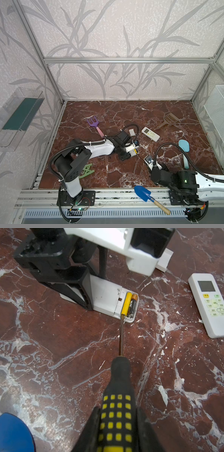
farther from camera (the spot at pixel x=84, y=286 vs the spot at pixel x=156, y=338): the spot at pixel x=156, y=338
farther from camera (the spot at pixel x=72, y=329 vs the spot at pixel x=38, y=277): the spot at pixel x=72, y=329
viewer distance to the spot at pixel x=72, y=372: 18.1cm
